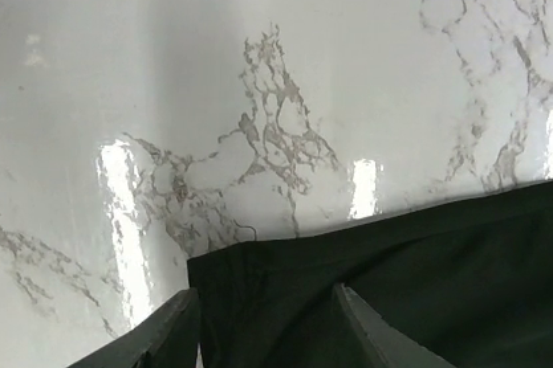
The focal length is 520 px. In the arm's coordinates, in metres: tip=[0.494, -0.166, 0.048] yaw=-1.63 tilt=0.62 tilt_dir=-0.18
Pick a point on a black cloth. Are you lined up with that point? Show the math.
Black cloth: at (545, 287)
Going straight down, the gripper lands at: (256, 268)
Offset right in the picture ≈ 0.108 m
Offset up in the picture ≈ -0.012 m
Picture right, in the arm's axes = (cos(yaw), sin(yaw)) = (cos(-1.63), sin(-1.63)) = (-0.059, -0.998)
Picture up, in the arm's axes = (-sin(yaw), cos(yaw)) = (0.998, -0.059)
Move = offset right × picture right + offset up × picture up = 0.108 × (-0.059, -0.998) + (-0.012) × (0.998, -0.059) = (-0.018, -0.107) m
New position = tip + move = (0.494, -0.166) + (-0.018, -0.107) = (0.476, -0.273) m
Length of the move = √((-0.018)² + (-0.107)²) = 0.109 m
Lined up (within 0.02 m)? 0.109 ≥ 0.02, so no
